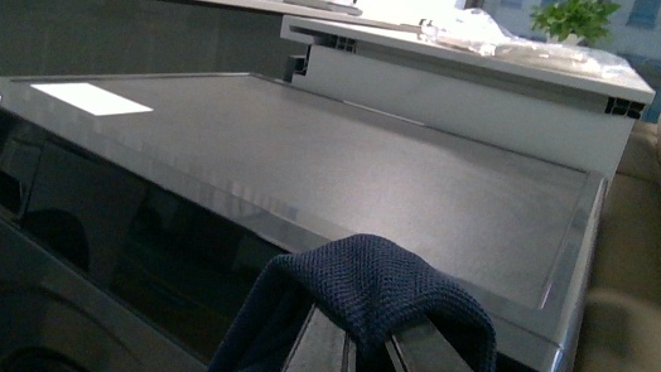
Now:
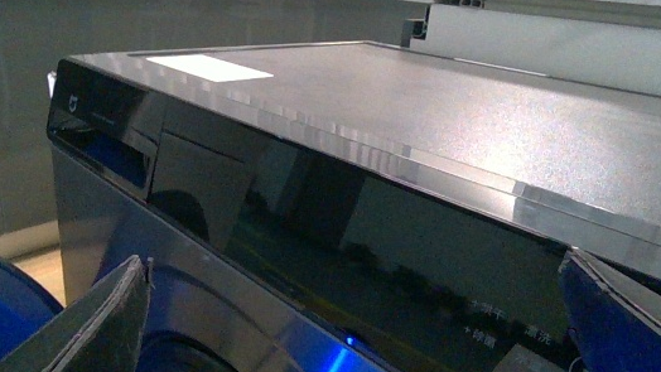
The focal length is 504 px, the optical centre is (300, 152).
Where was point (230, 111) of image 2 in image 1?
[103, 149]
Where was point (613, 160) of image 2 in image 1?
[416, 203]
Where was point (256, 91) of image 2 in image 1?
[132, 126]
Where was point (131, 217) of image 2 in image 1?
[4, 240]
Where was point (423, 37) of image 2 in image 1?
[304, 73]
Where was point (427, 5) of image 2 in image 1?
[307, 45]
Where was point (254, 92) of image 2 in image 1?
[129, 128]
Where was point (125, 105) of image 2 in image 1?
[1, 133]
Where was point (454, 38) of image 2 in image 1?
[330, 77]
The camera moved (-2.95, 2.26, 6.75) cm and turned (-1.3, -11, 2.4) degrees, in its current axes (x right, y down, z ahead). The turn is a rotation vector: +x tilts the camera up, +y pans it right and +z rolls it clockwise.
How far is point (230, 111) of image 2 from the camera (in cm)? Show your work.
Match in image 1: (103, 149)
Lens distortion: small
Without the rotation = (103, 149) rotated by (1.3, 11, -2.4) degrees = (208, 144)
Shift in y = 144 - 111 = 33 px
Pixels from centre = 144 - 152 = -8 px
Depth = (focal length * move down - pixels from centre * move ahead) / shift = (504 * 2.26 - (-8) * 6.75) / 33 = (1139.04 - (-54)) / 33 = 1193.04 / 33 = 36.2 cm
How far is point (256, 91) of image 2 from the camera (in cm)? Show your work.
Match in image 1: (132, 126)
Lens distortion: small
Without the rotation = (132, 126) rotated by (1.3, 11, -2.4) degrees = (233, 121)
Shift in y = 121 - 91 = 30 px
Pixels from centre = 121 - 152 = -31 px
Depth = (focal length * move down - pixels from centre * move ahead) / shift = (504 * 2.26 - (-31) * 6.75) / 30 = (1139.04 - (-209.25)) / 30 = 1348.29 / 30 = 44.9 cm
